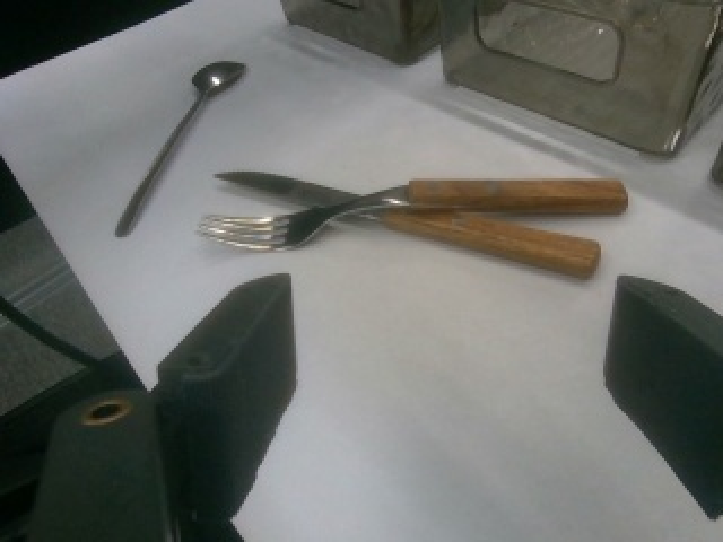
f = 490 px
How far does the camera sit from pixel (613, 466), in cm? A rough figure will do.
Close to 15 cm.
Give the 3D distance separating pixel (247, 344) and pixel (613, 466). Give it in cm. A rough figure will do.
~13 cm
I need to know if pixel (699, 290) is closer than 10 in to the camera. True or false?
True
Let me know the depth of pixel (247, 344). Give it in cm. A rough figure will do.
That's 8 cm.
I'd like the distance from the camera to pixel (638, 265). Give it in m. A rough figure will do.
About 0.20 m.
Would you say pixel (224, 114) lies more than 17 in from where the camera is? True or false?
False
